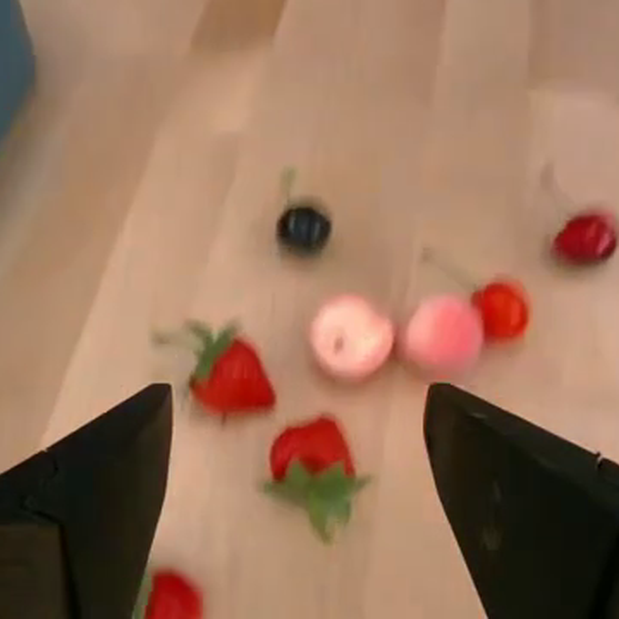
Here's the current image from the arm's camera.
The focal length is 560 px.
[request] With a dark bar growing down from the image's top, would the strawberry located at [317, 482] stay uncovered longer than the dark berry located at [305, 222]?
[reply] yes
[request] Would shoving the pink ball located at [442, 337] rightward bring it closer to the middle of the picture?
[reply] no
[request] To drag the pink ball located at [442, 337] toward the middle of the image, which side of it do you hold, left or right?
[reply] left
